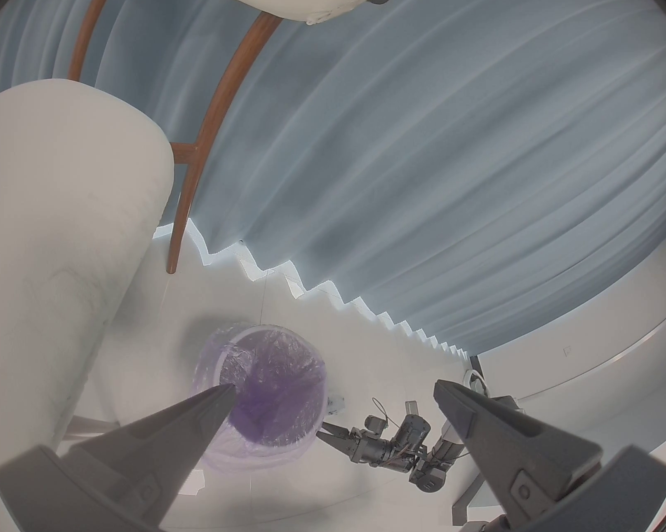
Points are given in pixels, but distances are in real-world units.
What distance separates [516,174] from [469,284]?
1.902 ft

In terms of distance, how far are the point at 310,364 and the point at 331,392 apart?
13.68 inches

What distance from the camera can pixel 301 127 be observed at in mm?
433

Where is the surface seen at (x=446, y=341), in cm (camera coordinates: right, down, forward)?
(86.8, 56.1, 145.3)

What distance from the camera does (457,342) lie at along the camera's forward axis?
1513 millimetres

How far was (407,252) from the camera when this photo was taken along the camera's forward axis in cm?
78.2

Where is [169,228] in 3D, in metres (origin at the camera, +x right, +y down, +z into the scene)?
(-0.524, -0.128, 0.584)

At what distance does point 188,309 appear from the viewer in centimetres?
51.4

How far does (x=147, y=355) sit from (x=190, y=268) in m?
0.285

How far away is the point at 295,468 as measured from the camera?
0.455 m

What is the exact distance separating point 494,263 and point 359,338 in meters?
0.705

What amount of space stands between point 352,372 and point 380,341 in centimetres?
28.0

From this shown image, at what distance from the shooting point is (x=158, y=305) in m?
0.461

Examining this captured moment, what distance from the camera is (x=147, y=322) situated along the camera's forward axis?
41.9cm

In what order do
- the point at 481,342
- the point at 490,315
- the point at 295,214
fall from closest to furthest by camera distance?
1. the point at 295,214
2. the point at 490,315
3. the point at 481,342

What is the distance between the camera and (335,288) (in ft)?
3.366

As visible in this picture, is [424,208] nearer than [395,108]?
No

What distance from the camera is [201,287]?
1.892 feet

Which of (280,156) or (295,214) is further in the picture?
(295,214)

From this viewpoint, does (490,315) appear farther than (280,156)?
Yes

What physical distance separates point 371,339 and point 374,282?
31.0cm

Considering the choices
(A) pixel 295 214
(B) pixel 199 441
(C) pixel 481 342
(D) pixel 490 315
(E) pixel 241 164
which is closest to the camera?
(B) pixel 199 441

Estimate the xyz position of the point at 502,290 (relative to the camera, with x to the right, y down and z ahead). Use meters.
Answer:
(0.908, 0.115, 0.959)
